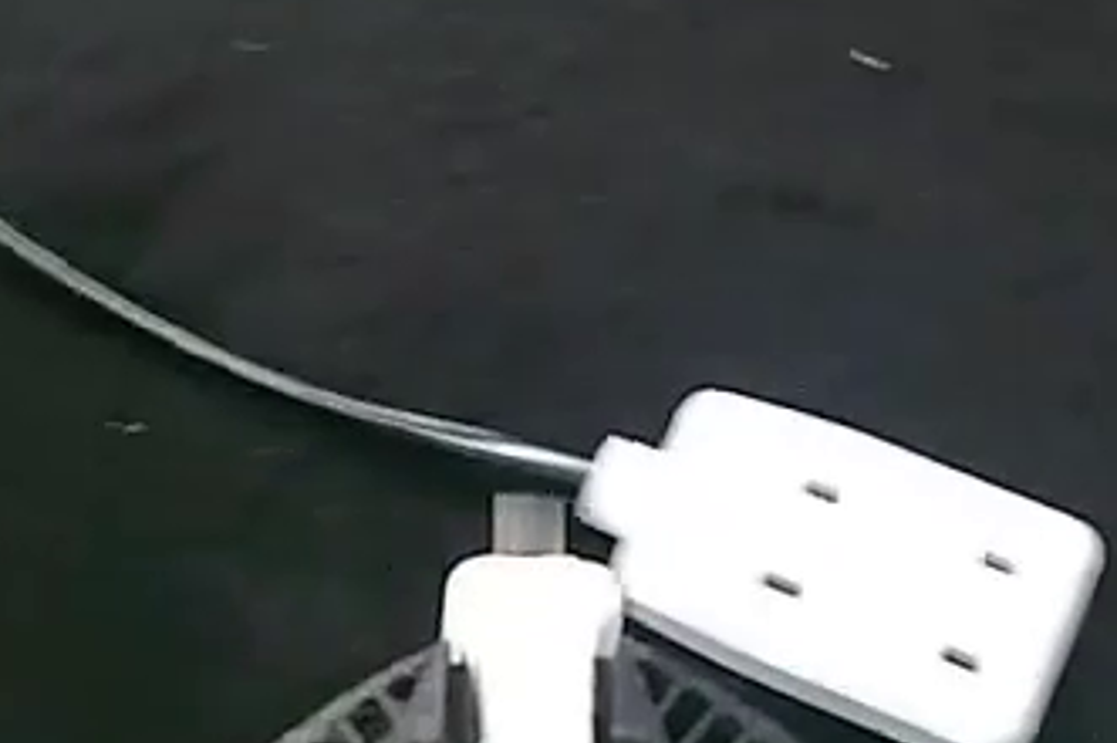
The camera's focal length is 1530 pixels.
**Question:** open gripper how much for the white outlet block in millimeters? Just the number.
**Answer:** 31

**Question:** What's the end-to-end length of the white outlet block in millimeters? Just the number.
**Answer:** 58

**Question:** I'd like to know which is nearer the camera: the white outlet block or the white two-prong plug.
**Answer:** white two-prong plug

